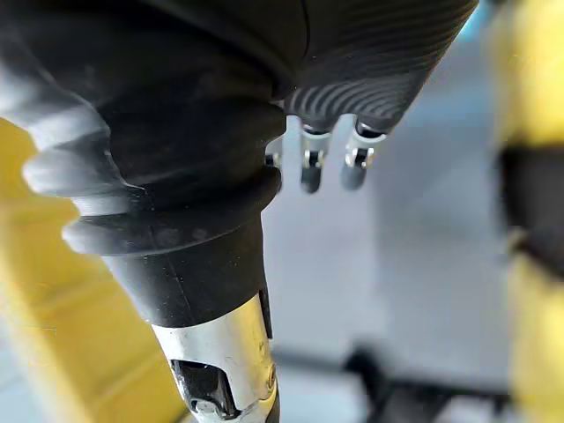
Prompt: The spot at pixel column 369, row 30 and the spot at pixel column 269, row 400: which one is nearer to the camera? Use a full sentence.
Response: From the camera's viewpoint, the closer of the spot at pixel column 369, row 30 and the spot at pixel column 269, row 400 is the spot at pixel column 369, row 30.

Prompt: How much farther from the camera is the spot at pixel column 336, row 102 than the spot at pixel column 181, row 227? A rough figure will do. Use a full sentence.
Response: Subtracting the depth of the spot at pixel column 181, row 227 from that of the spot at pixel column 336, row 102 gives 4 cm.

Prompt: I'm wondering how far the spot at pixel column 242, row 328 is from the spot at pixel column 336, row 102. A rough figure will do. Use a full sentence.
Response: The distance from the spot at pixel column 336, row 102 to the spot at pixel column 242, row 328 is 9 cm.

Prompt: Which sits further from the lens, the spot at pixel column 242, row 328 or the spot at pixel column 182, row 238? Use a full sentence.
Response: Comparing the spot at pixel column 242, row 328 and the spot at pixel column 182, row 238, the more distant object is the spot at pixel column 242, row 328.

